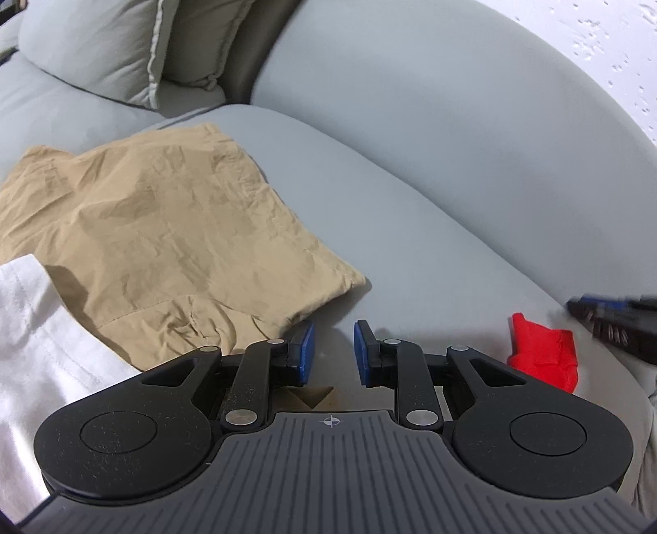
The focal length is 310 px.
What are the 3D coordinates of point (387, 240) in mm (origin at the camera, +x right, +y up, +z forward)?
(43, 17, 270)

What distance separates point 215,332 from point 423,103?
1.067ft

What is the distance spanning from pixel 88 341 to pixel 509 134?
1.323ft

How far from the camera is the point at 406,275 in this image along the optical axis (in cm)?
25.2

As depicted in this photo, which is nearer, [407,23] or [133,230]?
[133,230]

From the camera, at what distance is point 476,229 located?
34.1 cm

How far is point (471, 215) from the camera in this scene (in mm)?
339

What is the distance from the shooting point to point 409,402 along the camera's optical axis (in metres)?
0.065

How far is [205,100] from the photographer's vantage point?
1.170 feet

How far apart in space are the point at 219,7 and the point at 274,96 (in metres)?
0.161

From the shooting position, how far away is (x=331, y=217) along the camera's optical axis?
26.5 cm

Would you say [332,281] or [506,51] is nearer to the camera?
[332,281]

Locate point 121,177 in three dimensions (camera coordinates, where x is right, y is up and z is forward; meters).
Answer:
(-0.151, 0.057, 0.170)

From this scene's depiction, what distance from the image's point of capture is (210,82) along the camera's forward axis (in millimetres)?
363

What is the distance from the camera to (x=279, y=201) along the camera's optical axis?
9.46 inches

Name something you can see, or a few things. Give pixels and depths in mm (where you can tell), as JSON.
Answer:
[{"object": "red cloth", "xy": [544, 355]}, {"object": "grey sofa seat", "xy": [431, 255], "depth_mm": 278}, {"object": "white shirt", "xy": [37, 349]}]

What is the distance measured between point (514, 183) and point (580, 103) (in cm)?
14.2

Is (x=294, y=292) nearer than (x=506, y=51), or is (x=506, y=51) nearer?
(x=294, y=292)
